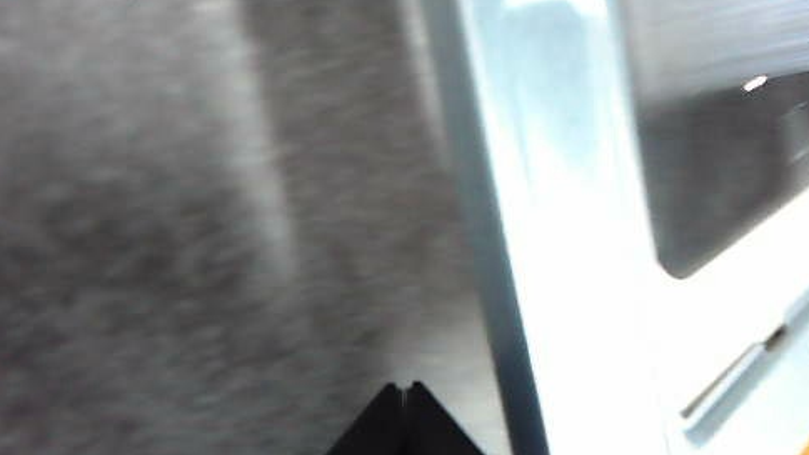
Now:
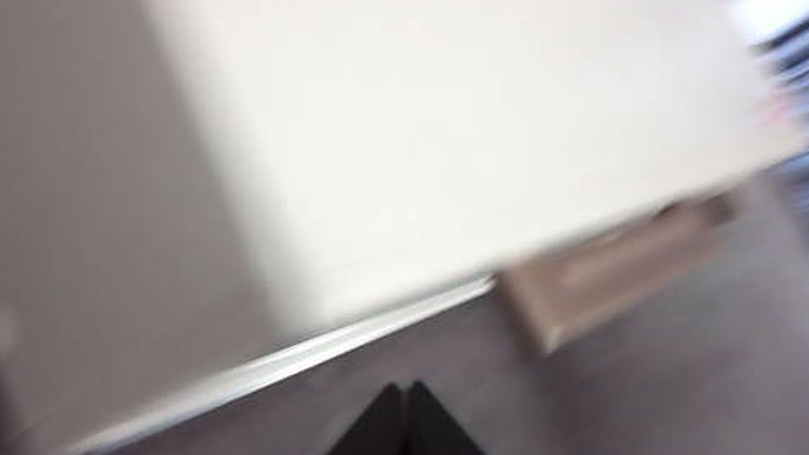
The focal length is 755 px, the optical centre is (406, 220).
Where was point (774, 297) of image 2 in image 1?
out of view
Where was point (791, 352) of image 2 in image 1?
out of view
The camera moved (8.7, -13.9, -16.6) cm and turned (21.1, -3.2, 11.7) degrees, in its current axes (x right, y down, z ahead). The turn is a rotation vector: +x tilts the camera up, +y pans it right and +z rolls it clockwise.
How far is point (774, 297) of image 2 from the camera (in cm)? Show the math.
Match in image 1: out of view, so can't triangulate
Depth ≈ 76.5 cm
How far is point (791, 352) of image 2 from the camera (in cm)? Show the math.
Match in image 1: out of view, so can't triangulate
Depth ≈ 73.8 cm
